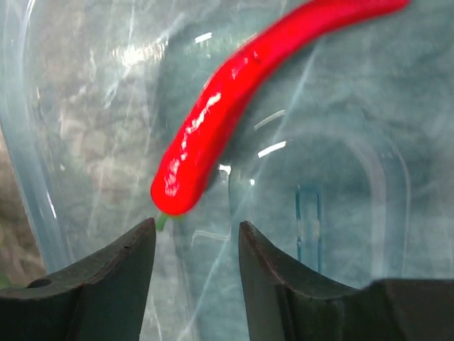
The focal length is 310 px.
Euclidean distance to the teal tray at x=25, y=159 from fingertips: 0.182 metres
Euclidean distance to the red chili at x=223, y=103 from fingertips: 0.061 metres
